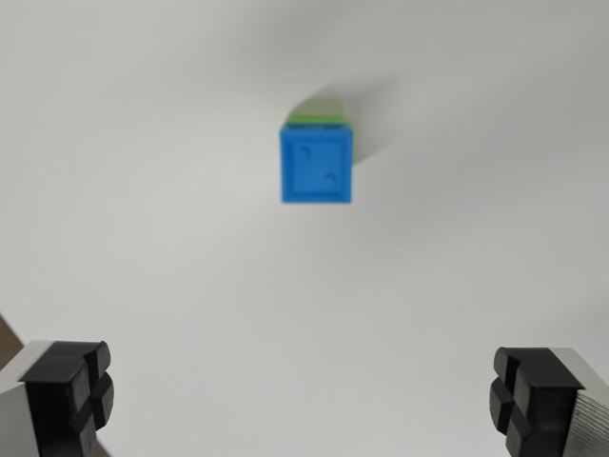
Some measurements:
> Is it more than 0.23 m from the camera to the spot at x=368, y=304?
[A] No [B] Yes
B
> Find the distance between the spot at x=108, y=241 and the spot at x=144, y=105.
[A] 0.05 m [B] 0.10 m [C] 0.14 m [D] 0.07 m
C
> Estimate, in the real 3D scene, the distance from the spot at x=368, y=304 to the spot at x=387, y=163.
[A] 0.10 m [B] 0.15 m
B
